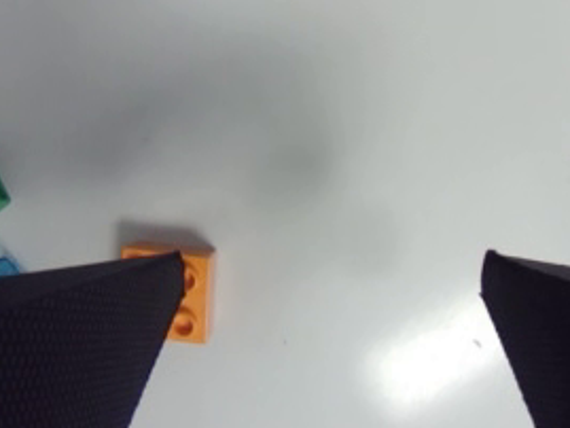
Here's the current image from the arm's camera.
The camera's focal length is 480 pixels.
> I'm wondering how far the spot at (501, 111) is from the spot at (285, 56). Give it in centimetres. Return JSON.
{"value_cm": 9.0}
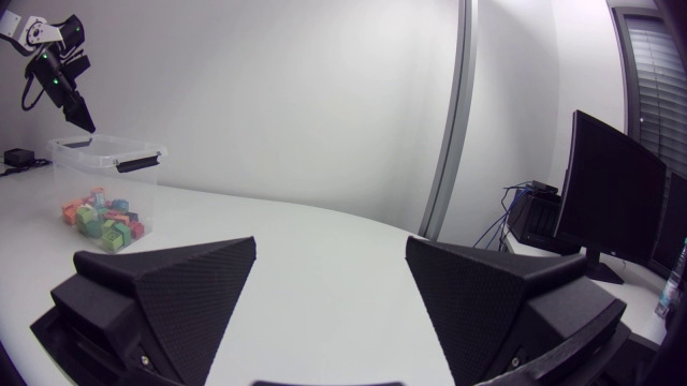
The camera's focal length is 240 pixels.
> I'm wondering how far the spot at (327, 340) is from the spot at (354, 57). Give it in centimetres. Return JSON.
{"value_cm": 80.6}
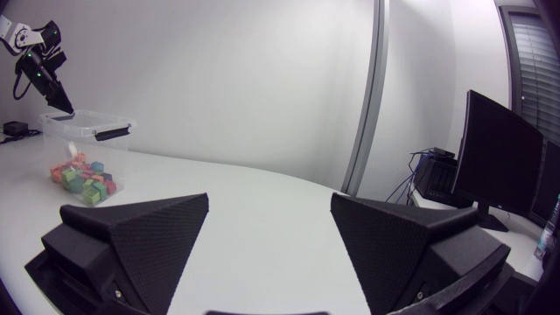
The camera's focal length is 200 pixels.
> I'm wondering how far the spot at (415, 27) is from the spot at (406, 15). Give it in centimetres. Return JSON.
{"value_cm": 11.0}
